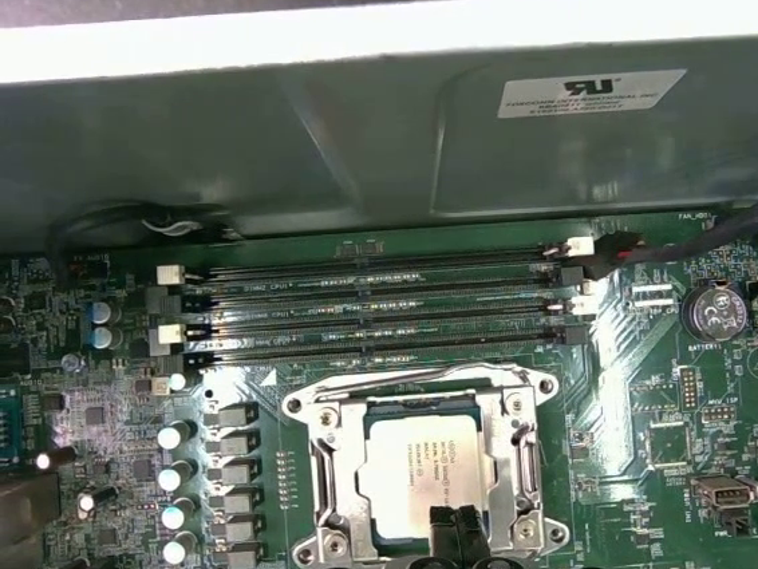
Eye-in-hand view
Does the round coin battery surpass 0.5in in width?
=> Yep.
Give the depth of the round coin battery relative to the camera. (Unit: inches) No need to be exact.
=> Approx. 8in.
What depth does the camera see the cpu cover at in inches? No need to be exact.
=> Approx. 8in.
